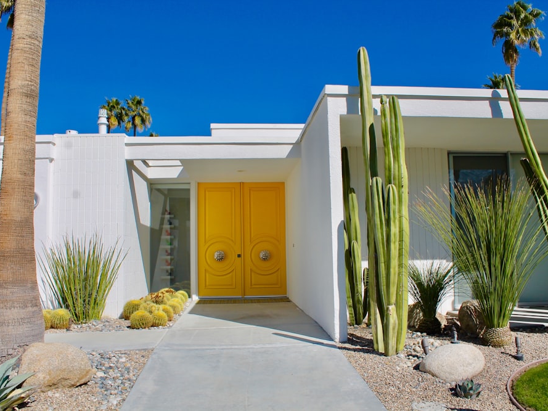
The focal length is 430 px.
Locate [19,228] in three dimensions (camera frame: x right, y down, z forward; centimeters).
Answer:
(-257, 24, 439)

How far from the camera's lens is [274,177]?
939 centimetres

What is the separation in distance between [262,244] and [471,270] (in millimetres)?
5769

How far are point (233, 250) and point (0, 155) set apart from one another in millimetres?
4870

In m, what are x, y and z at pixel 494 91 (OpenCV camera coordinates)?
(2.88, -1.49, 5.67)

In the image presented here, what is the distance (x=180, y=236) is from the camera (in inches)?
380

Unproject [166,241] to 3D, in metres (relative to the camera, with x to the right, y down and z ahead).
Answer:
(-2.34, 0.79, 9.48)

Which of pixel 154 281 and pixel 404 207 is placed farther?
pixel 154 281

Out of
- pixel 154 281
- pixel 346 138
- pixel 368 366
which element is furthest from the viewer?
pixel 154 281

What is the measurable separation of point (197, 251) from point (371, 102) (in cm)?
604

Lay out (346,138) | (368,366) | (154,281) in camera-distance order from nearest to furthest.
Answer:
(368,366) < (346,138) < (154,281)

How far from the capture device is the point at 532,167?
5196 mm

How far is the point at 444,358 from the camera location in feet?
13.1

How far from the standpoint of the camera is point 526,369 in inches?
161

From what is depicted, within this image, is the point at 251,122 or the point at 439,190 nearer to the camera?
the point at 439,190

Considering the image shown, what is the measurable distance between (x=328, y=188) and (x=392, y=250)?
49.2 inches

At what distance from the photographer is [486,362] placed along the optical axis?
4266 millimetres

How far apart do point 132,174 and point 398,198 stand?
16.8 ft

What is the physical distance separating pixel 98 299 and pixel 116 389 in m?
3.11

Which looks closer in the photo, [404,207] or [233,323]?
[404,207]

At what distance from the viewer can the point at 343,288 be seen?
507cm

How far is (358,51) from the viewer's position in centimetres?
495

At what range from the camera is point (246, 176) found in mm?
9299
